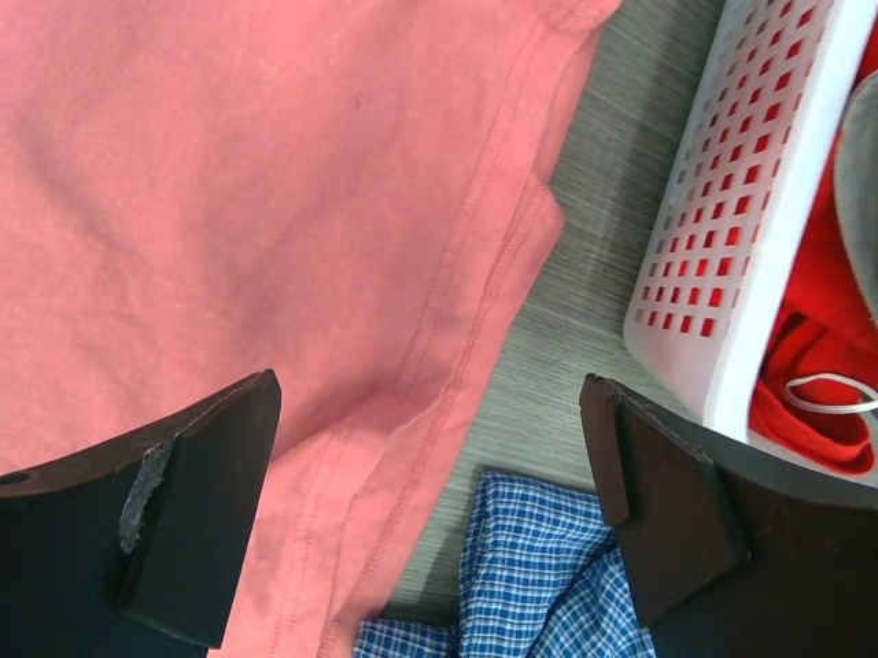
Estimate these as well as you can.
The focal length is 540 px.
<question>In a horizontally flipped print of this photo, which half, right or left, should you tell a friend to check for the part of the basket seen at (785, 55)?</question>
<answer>Left</answer>
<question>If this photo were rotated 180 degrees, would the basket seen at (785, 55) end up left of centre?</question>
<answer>Yes</answer>
